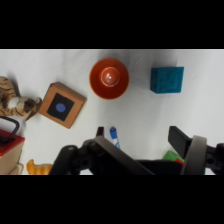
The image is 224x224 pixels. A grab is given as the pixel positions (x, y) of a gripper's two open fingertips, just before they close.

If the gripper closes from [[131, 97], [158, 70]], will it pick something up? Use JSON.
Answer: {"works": false, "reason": "finger_hits_object"}

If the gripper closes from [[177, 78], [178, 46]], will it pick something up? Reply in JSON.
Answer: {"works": false, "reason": "finger_hits_object"}

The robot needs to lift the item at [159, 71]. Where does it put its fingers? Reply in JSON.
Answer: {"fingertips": [[163, 94], [164, 65]]}

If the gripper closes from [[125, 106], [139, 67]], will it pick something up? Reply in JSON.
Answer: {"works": false, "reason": "slips"}

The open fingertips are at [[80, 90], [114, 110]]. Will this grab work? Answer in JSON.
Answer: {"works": false, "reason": "slips"}

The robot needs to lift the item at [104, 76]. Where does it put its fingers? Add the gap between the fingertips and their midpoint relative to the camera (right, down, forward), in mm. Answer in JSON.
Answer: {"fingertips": [[106, 55], [123, 95]], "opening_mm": 90, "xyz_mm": [7, -80, 262]}

